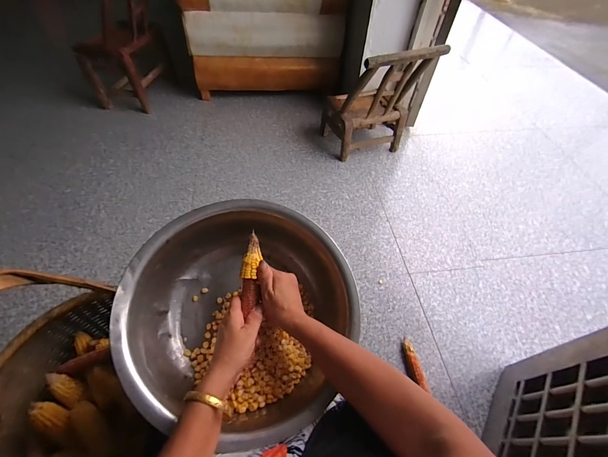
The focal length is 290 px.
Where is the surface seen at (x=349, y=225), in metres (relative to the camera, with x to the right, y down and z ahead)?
(0.178, -0.012, 1.129)

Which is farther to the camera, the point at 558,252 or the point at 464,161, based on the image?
the point at 464,161

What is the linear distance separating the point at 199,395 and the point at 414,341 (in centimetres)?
72.2

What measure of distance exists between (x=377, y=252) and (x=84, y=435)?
909 millimetres

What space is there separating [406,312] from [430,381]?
7.95 inches

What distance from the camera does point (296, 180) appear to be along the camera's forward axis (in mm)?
1252

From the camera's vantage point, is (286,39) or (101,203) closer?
(101,203)

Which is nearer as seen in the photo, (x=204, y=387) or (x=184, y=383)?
(x=204, y=387)

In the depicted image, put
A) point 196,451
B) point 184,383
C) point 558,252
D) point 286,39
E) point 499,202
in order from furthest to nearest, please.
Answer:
point 286,39 → point 499,202 → point 558,252 → point 184,383 → point 196,451

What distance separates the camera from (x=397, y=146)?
4.449 ft

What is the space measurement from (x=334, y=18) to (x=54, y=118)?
1.441m

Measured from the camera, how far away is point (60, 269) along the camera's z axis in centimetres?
94.1

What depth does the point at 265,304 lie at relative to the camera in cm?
42.4

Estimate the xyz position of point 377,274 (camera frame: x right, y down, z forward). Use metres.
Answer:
(0.257, 0.159, 1.009)

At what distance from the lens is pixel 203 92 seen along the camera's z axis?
1.499 meters

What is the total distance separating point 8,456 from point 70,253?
0.612 metres

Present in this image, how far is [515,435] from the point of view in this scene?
2.069ft

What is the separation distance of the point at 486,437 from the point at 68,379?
0.956 m

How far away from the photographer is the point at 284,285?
0.433 m

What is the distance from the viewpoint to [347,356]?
1.223 feet

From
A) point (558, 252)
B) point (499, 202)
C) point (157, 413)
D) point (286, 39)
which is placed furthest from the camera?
point (286, 39)

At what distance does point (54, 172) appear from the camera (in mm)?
1173

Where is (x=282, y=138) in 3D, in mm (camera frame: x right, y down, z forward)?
(-105, -434, 1402)
